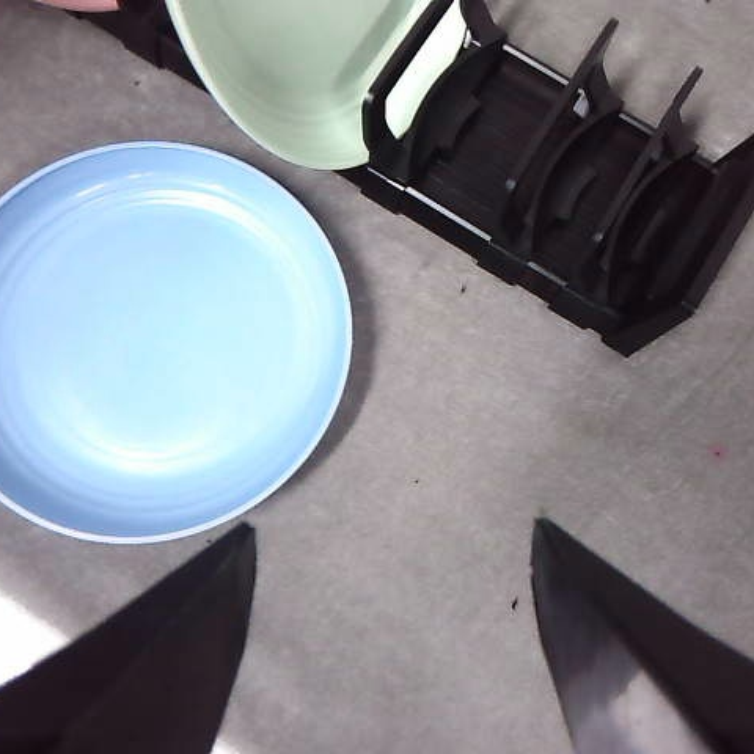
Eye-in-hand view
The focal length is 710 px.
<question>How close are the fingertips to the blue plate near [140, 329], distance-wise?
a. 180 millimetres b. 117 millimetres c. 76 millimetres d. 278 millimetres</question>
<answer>d.</answer>
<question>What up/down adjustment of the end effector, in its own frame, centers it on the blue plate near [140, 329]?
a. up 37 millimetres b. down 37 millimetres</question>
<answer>b.</answer>
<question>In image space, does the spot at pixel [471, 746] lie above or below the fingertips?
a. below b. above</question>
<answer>a.</answer>
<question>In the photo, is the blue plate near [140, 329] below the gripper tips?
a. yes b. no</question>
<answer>b.</answer>
